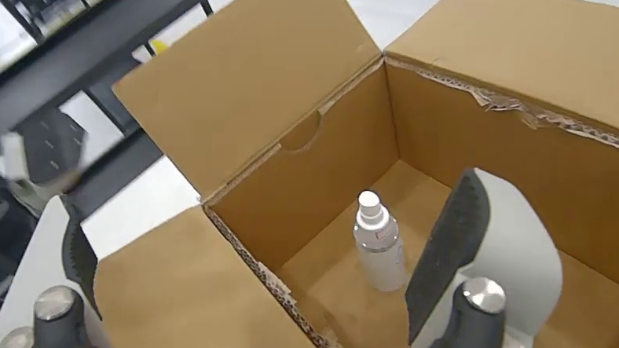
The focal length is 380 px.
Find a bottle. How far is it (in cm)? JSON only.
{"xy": [379, 242], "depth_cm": 31.2}
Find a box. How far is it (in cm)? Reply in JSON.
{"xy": [570, 182], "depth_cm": 28.6}
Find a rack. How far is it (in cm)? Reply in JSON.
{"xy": [100, 42], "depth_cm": 72.5}
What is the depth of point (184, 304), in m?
0.25
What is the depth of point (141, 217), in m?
0.59
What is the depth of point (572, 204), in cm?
30.1
